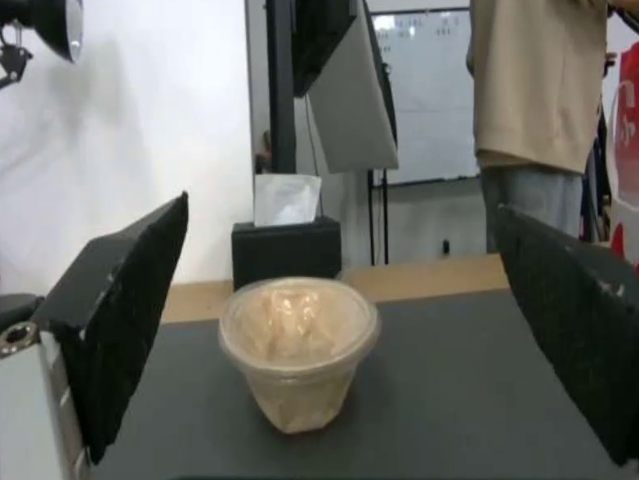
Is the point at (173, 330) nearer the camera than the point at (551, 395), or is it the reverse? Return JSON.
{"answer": "point at (551, 395)"}

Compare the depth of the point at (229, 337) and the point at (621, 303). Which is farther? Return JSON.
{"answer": "point at (229, 337)"}

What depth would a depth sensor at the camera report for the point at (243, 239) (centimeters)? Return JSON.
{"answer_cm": 71.2}

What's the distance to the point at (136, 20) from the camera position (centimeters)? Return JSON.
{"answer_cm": 78.9}

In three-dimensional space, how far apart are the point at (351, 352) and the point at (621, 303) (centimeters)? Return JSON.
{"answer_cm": 24.5}

